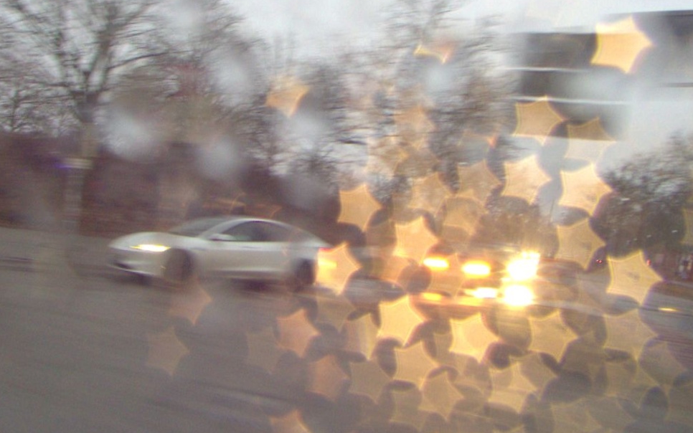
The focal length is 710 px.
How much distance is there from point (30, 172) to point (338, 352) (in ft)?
68.9

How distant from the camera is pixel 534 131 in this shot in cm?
1393

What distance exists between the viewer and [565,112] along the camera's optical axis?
44.7ft

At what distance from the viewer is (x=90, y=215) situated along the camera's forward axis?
23.2 m

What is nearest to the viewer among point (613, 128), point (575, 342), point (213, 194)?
point (575, 342)

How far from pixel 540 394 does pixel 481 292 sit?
13.3m

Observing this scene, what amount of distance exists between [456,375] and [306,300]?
6033 millimetres

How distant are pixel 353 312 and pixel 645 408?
551 centimetres

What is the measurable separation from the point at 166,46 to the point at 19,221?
13877 mm

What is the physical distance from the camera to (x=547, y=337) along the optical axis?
38.4 feet

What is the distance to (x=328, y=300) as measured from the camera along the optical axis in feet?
45.0

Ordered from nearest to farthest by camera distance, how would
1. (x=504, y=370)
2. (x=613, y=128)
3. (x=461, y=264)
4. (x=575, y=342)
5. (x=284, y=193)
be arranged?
1. (x=504, y=370)
2. (x=575, y=342)
3. (x=613, y=128)
4. (x=461, y=264)
5. (x=284, y=193)

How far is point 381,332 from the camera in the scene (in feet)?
34.2

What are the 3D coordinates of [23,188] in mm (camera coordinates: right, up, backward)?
(-11200, 950, -24033)

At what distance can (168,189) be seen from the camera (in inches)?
1118

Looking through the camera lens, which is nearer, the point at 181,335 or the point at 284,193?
the point at 181,335

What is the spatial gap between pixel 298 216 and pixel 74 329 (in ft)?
105

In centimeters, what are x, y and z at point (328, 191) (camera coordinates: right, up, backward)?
(-129, 162, -4856)

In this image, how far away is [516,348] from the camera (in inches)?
410

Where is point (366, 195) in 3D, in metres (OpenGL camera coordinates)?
(1.86, 1.84, -65.74)

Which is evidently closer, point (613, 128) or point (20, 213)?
point (613, 128)

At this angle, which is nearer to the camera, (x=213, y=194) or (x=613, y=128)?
(x=613, y=128)

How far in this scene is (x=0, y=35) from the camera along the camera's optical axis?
21.8 meters
